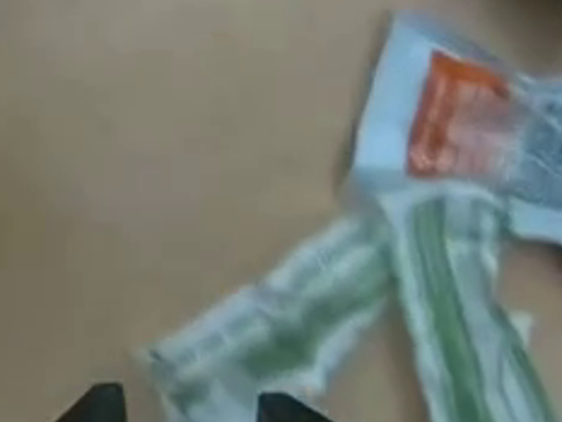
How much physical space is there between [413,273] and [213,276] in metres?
0.035

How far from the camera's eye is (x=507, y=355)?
149 mm

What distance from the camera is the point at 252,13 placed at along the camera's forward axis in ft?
0.414

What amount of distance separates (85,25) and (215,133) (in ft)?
0.086

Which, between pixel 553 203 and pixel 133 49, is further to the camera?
pixel 553 203

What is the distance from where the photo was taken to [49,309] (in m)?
0.118

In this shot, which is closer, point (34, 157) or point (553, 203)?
point (34, 157)

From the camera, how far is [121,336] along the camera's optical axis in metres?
0.123

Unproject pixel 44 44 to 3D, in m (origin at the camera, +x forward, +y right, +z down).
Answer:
(0.114, -0.035, -0.025)

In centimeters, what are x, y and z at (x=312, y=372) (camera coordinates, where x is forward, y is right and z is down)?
(13.6, 0.5, 2.8)

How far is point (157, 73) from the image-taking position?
121 millimetres

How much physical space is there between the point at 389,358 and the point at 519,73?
53 mm

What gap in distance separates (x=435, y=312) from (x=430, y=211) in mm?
18

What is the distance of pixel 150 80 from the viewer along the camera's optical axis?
0.397 ft

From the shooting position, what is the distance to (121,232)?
4.78 inches

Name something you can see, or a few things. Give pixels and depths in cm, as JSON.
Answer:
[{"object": "green-printed packet", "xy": [281, 329], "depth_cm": 13.3}]

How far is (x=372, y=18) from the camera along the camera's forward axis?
13.4 cm
